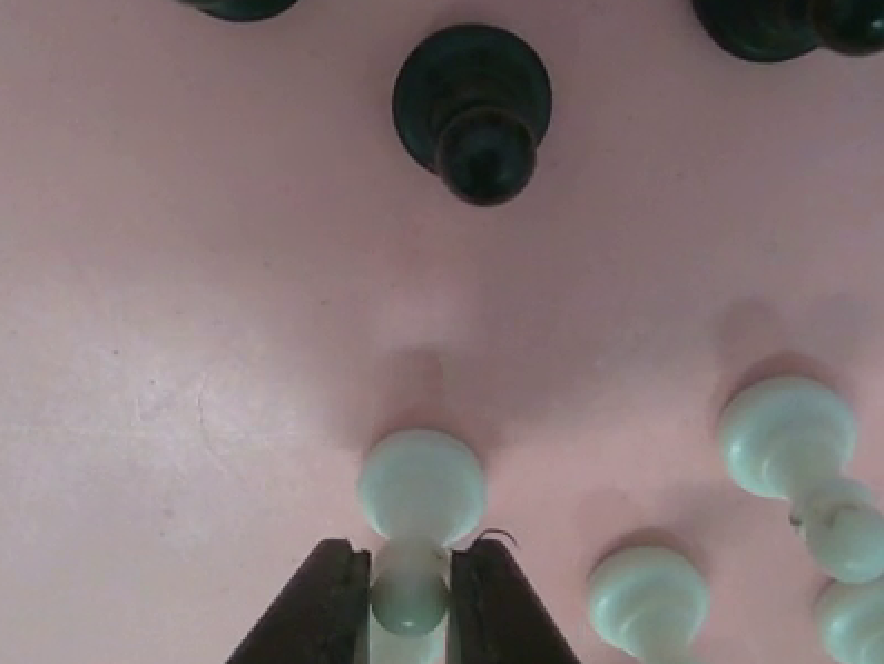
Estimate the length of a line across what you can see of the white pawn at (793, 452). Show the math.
Actual span ≈ 2.4 cm
Edge pixels: (769, 380), (837, 577)
Span in pixels = √((837 - 769)² + (577 - 380)²) = 208 px
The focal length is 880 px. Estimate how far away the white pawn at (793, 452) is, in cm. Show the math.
Distance = focal length · actual span / span in pixels = 880 · 2.4 / 208 = 10.2 cm
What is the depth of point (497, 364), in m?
0.104
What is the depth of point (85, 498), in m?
0.113
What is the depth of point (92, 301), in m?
0.100
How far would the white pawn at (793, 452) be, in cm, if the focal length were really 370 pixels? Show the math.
Distance = focal length · actual span / span in pixels = 370 · 2.4 / 208 = 4.3 cm
